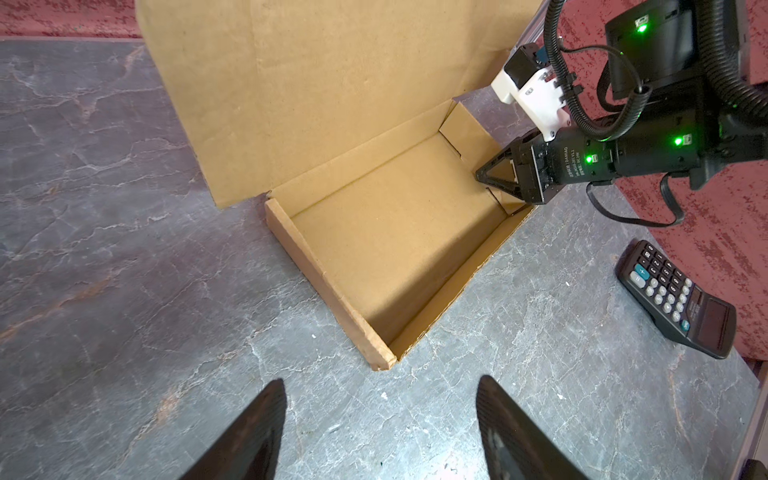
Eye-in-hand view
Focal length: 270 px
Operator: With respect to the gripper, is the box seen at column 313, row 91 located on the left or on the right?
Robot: Left.
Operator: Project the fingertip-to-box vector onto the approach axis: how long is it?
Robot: 12.1 centimeters.
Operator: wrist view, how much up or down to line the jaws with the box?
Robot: 8.8 centimeters up.
